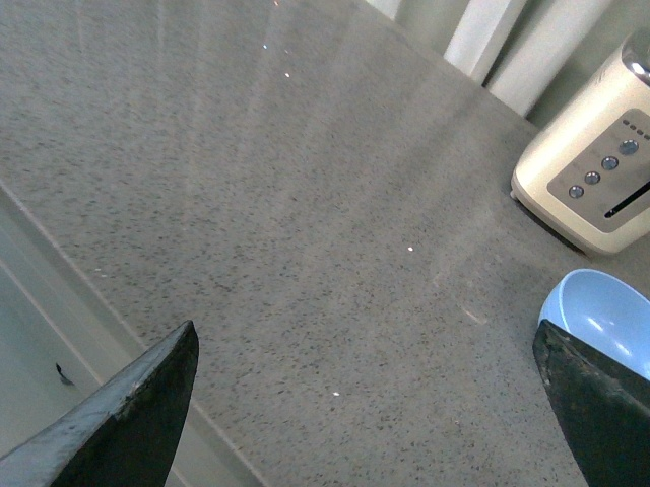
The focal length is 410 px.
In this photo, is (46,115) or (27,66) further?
(27,66)

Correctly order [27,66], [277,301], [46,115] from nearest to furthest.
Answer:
[277,301] → [46,115] → [27,66]

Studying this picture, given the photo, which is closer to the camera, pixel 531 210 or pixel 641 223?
pixel 641 223

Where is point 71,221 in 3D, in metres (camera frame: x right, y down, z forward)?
(-0.173, -0.019, 0.275)

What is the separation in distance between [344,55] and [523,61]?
0.287 metres

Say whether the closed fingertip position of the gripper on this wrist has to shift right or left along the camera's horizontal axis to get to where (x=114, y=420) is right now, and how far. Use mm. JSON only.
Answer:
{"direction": "left", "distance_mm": 43}

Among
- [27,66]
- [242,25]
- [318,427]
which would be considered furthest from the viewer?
[242,25]

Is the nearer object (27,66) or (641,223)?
(27,66)

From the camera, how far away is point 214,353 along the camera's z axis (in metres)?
0.256

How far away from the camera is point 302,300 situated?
301mm

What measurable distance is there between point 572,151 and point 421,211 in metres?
0.169

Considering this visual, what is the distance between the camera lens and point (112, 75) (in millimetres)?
381

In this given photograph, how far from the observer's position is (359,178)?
1.372ft

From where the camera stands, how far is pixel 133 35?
43.6cm

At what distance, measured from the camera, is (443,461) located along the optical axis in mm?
264

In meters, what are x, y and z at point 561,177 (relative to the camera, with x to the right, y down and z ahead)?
(0.255, -0.078, 0.434)

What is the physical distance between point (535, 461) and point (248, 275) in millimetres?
246

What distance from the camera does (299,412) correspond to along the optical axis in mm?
251

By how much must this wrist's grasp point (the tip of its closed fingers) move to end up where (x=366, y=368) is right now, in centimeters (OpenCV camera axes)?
(2.0, 6.3, 18.4)

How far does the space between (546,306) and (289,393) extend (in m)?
0.224

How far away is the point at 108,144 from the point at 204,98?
0.120m

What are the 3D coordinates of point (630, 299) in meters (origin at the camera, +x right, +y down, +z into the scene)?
(0.278, 0.046, 0.366)

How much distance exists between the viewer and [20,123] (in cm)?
30.9

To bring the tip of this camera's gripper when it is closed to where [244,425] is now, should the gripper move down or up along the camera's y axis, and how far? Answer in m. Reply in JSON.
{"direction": "down", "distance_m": 0.082}

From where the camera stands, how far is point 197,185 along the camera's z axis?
13.20 inches

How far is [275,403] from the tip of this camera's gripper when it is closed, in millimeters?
170

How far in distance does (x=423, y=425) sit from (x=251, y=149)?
0.278 m
